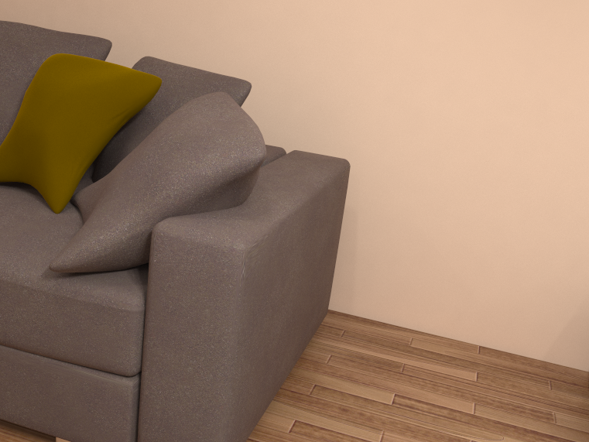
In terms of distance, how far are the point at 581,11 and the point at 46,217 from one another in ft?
6.77

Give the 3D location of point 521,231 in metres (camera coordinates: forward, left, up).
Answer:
(2.87, -0.94, -0.04)

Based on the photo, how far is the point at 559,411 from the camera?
8.46 feet

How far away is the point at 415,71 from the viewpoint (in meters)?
2.83

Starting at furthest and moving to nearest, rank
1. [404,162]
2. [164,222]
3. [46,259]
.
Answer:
[404,162] > [46,259] > [164,222]

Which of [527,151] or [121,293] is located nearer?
[121,293]

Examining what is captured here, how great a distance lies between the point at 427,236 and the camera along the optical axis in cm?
298

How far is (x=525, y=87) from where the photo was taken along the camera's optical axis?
2.73 meters

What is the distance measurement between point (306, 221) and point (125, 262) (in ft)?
2.03

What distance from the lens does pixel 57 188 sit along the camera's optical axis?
2.21 metres

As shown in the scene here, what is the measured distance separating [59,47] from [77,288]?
50.8 inches

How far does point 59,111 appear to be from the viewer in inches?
88.3

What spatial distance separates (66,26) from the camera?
322cm

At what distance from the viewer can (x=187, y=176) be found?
171 centimetres

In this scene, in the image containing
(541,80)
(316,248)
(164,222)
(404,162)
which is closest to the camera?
(164,222)

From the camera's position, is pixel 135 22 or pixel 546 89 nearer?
pixel 546 89

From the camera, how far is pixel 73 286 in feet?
5.91

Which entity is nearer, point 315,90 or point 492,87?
point 492,87

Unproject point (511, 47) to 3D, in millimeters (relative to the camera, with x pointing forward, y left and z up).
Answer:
(2705, -843, 674)

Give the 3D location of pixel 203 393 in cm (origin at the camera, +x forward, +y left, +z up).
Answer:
(176, 24, -45)

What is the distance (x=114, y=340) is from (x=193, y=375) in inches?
9.1

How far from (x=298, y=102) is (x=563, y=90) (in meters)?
1.07

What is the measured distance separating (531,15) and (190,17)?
1.42 metres
